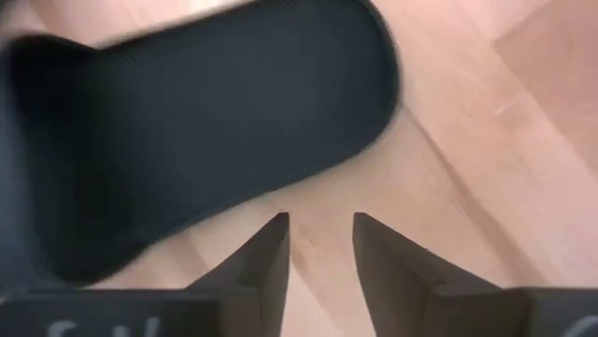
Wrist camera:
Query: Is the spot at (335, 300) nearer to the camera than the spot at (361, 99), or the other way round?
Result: The spot at (361, 99).
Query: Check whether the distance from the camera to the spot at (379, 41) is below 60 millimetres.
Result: No.
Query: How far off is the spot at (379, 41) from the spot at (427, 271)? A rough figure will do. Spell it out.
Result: One hundred five millimetres.
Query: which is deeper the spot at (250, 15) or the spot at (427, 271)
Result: The spot at (250, 15).
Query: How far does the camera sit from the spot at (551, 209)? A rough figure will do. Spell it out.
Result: One hundred forty-one millimetres.
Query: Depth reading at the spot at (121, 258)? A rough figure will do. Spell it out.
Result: One hundred thirty-four millimetres.
